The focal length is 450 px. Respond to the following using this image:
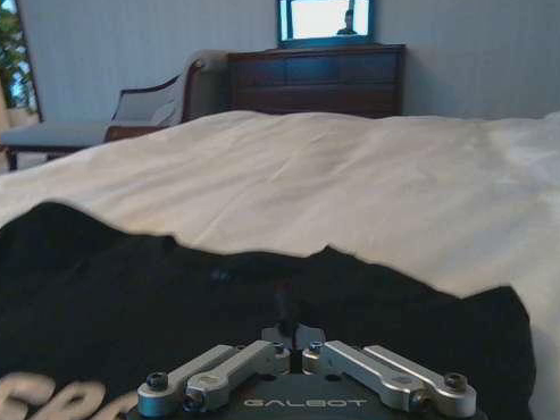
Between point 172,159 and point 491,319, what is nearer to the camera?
point 491,319

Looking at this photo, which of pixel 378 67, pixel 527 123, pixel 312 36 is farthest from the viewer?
pixel 312 36

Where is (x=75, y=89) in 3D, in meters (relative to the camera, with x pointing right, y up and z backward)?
(-1.843, 1.089, -4.009)

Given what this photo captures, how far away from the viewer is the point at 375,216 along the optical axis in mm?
512

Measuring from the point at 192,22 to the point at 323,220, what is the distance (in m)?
3.465

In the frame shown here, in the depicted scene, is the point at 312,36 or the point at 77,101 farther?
the point at 77,101

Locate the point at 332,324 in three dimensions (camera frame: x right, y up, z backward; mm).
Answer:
(36, -79, -304)

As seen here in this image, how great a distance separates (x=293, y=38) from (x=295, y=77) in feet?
1.832

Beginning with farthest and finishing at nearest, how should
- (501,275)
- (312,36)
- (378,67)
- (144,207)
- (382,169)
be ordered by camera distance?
(312,36) > (378,67) > (382,169) > (144,207) > (501,275)

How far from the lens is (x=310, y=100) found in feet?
9.839

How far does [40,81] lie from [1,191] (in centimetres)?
405.4

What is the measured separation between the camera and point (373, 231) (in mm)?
472

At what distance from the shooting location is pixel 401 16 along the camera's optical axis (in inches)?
123.93

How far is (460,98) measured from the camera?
3.193 meters

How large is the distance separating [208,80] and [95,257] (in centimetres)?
280.5

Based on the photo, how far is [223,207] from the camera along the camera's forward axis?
549mm

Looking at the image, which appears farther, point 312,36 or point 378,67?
point 312,36

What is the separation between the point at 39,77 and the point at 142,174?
13.268 feet

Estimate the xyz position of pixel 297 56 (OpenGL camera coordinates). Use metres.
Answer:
(0.109, 0.995, -2.944)

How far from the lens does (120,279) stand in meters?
0.367

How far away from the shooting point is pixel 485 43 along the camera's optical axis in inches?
120.31

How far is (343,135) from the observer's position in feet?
3.450

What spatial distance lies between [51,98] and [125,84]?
2.686 ft
